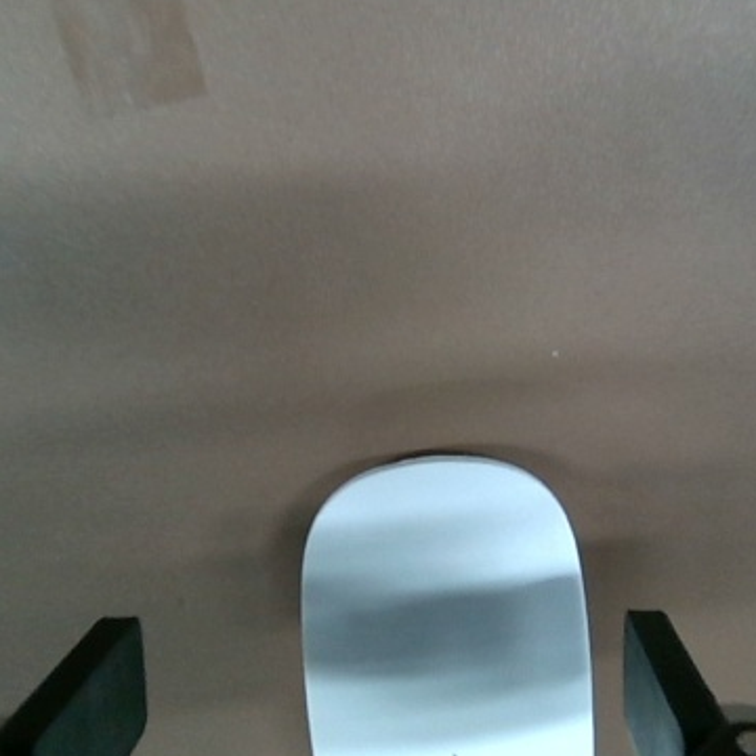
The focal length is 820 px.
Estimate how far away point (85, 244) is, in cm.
15.8
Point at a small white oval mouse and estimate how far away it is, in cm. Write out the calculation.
Position in the image: (444, 605)
Edge pixels: (303, 636), (586, 636)
Size in the image = 586 - 303 = 283 px
Actual size ≈ 5.8 cm
Distance = focal length × actual size / size in the image = 820 × 5.8 / 283 = 16.8 cm
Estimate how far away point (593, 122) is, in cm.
15.8
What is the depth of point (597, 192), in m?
0.161
